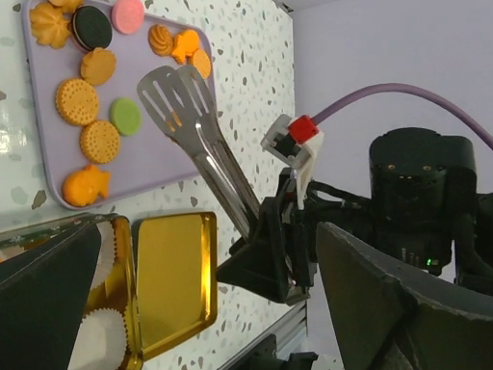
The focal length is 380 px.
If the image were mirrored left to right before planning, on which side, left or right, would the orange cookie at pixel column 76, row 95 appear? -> right
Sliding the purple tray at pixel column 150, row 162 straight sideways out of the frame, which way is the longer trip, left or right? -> right
